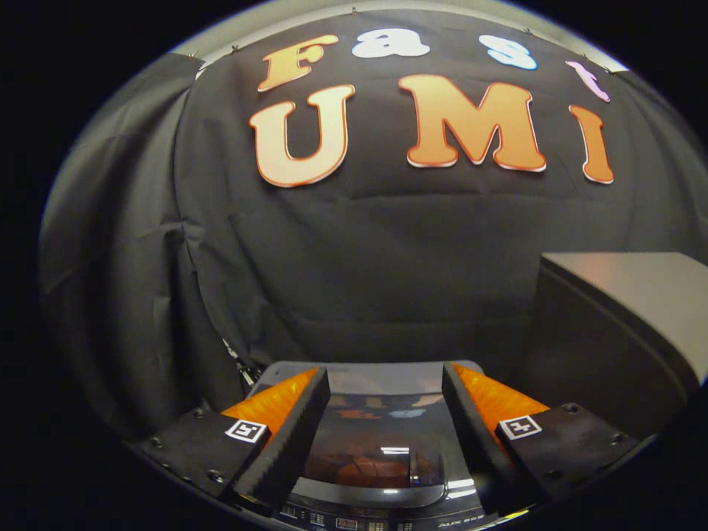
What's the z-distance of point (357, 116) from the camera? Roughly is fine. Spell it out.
Fifty centimetres.
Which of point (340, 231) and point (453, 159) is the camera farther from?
Point (340, 231).
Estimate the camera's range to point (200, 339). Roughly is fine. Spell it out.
Seventy-one centimetres.
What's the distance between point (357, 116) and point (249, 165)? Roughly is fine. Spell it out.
Thirty-six centimetres.
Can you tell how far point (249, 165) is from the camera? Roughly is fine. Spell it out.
Sixty-four centimetres.
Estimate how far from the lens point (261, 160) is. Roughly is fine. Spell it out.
Sixty-two centimetres.
